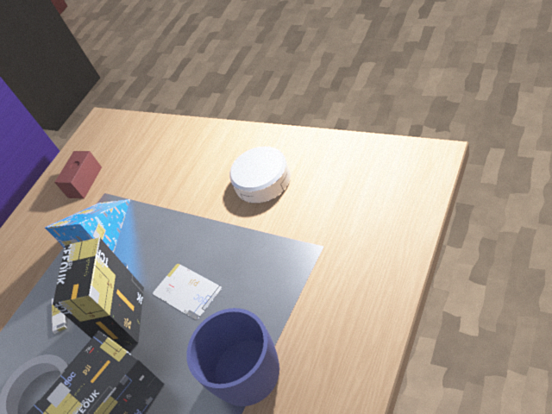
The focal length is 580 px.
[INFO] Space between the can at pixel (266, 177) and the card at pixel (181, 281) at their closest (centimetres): 12.8 cm
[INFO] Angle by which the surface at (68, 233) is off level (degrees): 90 degrees
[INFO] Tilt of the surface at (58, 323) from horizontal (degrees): 1 degree
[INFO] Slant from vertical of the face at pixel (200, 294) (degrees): 90 degrees
